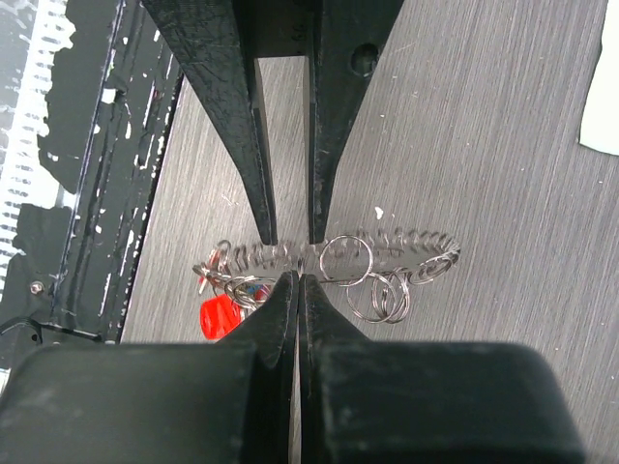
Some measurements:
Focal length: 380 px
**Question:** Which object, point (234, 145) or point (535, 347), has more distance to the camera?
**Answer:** Point (535, 347)

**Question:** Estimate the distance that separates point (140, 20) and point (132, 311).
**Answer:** 9.8 in

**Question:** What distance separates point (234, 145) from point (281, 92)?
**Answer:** 8.8 in

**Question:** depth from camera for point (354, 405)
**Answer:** 1.2 in

